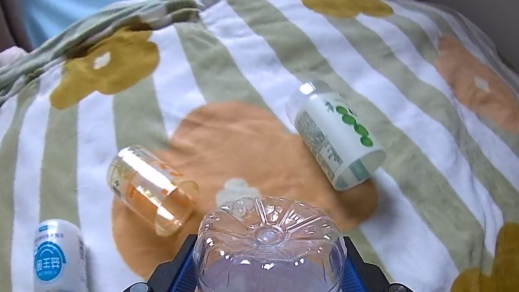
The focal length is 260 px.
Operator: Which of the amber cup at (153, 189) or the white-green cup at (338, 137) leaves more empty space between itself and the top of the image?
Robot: the amber cup
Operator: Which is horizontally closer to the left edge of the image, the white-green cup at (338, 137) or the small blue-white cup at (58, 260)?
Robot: the small blue-white cup
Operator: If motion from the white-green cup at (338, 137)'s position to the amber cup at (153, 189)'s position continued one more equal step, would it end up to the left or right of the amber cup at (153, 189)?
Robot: left
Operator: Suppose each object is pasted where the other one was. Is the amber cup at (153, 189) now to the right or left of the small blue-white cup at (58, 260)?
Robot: left
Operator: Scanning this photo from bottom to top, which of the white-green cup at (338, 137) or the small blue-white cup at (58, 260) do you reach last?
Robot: the white-green cup
